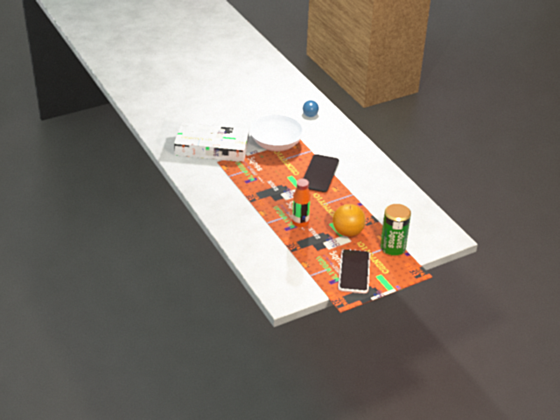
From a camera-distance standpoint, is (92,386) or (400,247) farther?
(92,386)

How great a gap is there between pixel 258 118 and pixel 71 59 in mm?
1345

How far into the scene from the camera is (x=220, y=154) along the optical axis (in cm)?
274.0

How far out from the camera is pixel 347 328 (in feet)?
10.291

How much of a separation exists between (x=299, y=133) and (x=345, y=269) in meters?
0.549

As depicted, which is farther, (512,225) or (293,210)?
(512,225)

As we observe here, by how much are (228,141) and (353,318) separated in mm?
781

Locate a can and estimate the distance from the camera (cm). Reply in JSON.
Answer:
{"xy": [395, 229], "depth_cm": 240.2}

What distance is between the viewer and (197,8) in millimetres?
3432

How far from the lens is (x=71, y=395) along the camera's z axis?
289.9cm

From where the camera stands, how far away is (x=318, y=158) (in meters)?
2.754

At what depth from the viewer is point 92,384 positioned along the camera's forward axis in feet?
9.625

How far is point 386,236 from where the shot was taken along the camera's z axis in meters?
2.430

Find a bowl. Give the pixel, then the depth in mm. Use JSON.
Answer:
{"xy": [276, 131], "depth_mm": 2848}

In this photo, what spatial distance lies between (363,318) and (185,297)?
582 millimetres

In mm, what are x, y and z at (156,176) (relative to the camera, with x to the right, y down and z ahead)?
(-465, -127, 3720)

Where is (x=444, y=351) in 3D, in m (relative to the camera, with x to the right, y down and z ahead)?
(0.512, 0.438, 3.072)

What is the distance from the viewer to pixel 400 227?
2.399 meters

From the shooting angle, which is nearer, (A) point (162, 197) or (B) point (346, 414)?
(B) point (346, 414)
